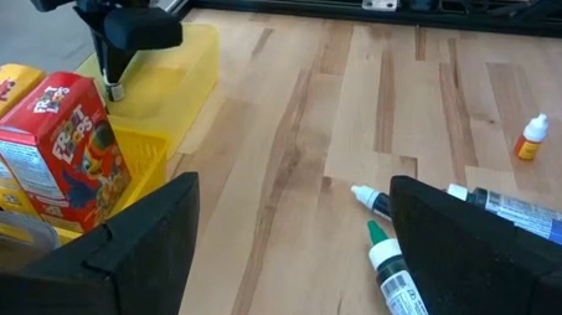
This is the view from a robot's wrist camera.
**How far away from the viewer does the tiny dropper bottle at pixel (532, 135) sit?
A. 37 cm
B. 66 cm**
A

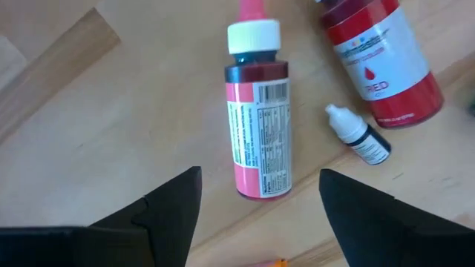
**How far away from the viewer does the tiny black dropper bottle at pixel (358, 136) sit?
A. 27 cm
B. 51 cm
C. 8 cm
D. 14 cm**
D

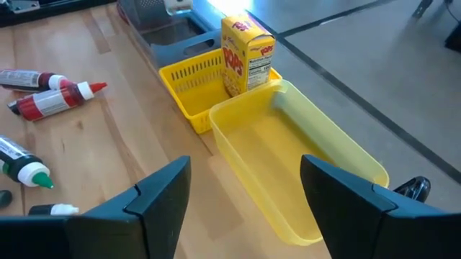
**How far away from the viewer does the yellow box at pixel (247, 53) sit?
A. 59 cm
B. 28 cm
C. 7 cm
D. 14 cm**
B

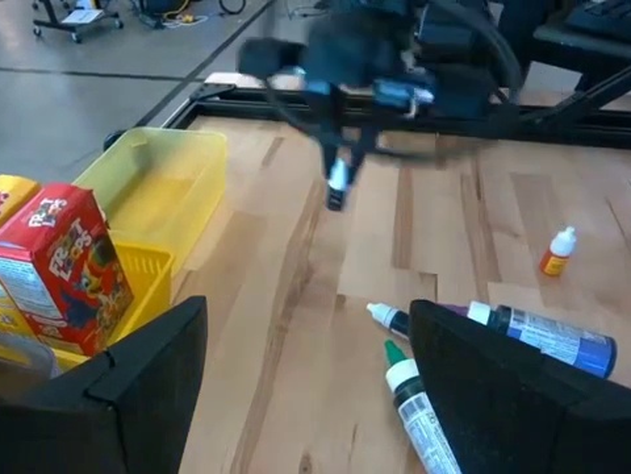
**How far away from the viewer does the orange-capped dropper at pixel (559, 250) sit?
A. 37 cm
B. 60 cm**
A

